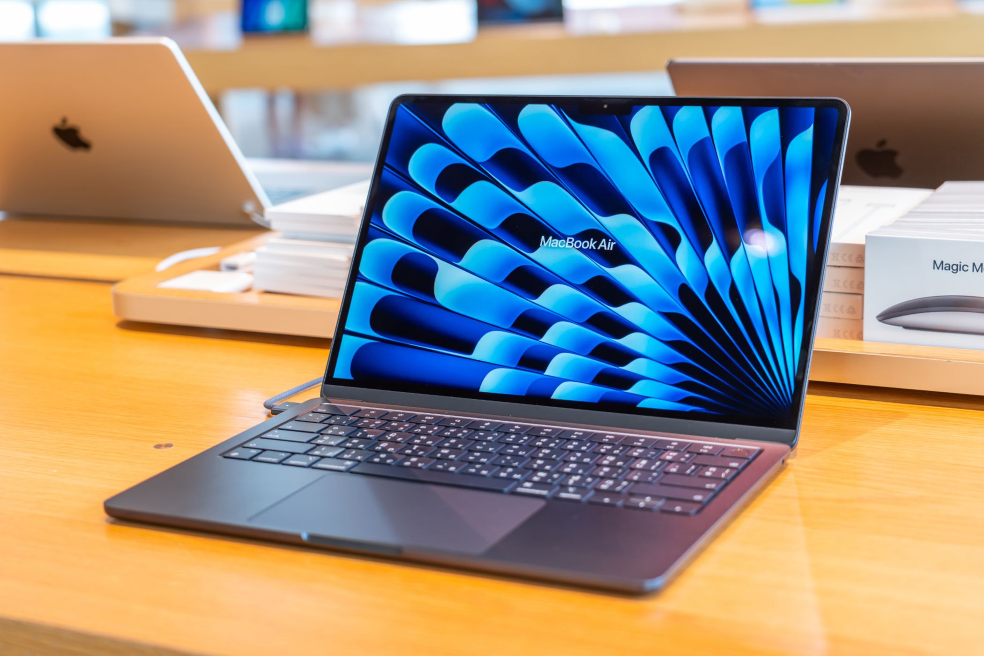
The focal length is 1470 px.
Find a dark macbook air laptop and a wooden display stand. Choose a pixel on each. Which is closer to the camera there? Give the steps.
Dark macbook air laptop: at (548, 343), depth ≈ 88.2 cm
Wooden display stand: at (222, 305), depth ≈ 110.3 cm
Depths: 88.2 < 110.3
Closer: dark macbook air laptop
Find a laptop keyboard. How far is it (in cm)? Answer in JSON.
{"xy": [506, 455], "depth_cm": 79.9}
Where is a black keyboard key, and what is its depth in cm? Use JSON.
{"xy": [436, 476], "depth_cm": 77.9}
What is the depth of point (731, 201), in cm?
86.6
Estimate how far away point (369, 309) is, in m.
0.93
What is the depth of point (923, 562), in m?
0.71
